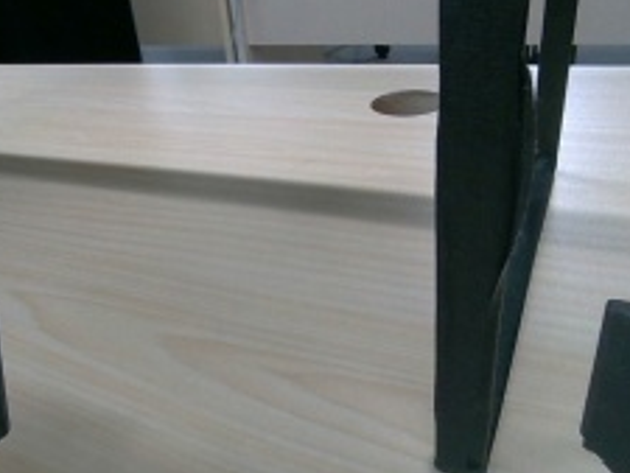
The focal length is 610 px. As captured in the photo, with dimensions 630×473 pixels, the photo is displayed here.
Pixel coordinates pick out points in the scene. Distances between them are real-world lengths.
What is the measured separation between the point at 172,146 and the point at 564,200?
221mm

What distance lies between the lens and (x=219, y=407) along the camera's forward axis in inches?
7.38

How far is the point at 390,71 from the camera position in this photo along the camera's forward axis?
0.47 metres

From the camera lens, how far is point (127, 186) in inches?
13.14

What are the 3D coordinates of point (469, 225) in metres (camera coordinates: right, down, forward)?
(0.032, -0.002, 0.133)

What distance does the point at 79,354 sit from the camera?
0.695ft

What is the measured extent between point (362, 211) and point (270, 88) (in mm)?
205

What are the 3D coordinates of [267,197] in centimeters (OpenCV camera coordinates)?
(-2.5, -2.0, 31.0)

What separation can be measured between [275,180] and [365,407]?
6.52 inches

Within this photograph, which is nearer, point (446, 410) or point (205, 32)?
point (446, 410)

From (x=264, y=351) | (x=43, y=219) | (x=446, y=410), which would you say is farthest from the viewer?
(x=43, y=219)

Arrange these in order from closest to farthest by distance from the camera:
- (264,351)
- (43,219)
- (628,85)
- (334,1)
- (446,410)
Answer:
(446,410)
(264,351)
(43,219)
(628,85)
(334,1)

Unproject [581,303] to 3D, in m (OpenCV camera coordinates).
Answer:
(0.095, 0.025, 0.232)

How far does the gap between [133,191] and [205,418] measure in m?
0.18

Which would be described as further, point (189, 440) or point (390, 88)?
point (390, 88)

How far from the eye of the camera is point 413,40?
1668mm

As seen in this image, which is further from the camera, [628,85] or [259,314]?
[628,85]

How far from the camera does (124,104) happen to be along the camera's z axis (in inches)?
18.08

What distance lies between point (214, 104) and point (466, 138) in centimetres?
34.0

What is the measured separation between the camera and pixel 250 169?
0.34m

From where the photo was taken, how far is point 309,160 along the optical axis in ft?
1.13

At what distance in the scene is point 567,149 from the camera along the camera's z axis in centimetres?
34.8

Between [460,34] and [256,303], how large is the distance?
14.1 centimetres
